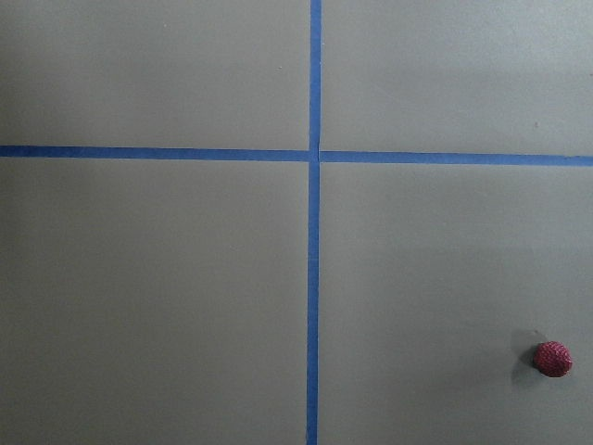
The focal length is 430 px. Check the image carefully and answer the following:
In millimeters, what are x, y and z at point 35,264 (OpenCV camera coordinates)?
(-227, 35, 374)

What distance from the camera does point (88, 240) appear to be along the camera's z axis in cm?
37.7

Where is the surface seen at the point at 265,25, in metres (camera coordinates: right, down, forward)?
(-0.028, -0.178, 0.384)

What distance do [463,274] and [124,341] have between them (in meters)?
0.309

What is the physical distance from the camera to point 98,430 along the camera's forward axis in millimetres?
377

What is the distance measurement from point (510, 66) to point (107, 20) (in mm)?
364

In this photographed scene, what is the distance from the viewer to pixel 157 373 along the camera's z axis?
38.0 centimetres

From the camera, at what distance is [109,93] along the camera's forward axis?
377 millimetres

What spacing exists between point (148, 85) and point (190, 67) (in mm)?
40

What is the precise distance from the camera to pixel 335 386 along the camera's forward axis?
0.388 meters

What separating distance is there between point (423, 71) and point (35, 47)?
0.344 m

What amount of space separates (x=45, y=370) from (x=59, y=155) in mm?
188

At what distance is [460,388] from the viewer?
0.393 meters

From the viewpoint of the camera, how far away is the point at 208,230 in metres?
0.382

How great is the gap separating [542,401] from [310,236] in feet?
0.866

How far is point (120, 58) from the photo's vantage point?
0.378 m

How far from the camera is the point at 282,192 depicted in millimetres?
385

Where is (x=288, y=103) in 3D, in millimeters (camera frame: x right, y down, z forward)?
(-8, -109, 385)
